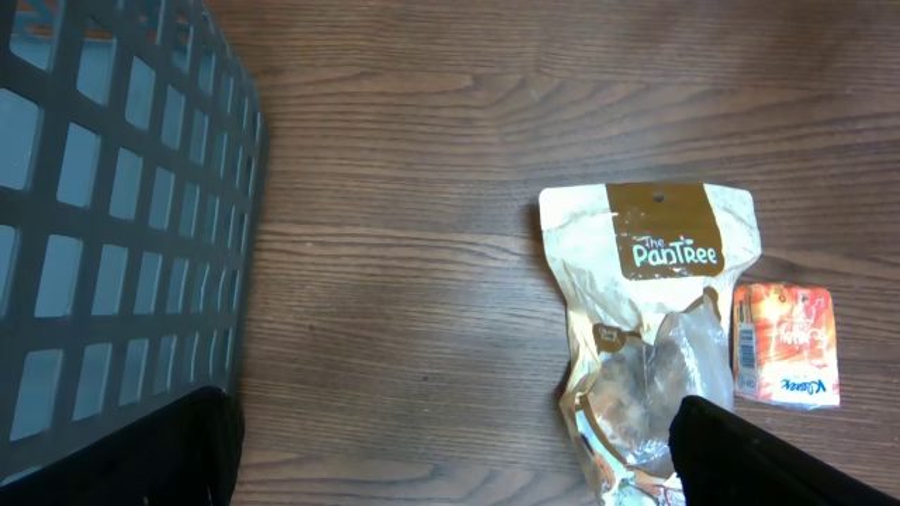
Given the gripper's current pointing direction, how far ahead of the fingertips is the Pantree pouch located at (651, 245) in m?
0.184 m.
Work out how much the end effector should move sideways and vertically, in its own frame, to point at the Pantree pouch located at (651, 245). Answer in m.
0.123 m to the right, 0.046 m down.
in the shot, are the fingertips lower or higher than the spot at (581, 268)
Lower.
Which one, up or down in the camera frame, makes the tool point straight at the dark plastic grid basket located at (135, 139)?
Up.
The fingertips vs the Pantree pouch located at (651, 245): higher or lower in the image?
Lower.
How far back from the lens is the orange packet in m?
0.290 m.
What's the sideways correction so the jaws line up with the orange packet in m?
0.214 m to the right.
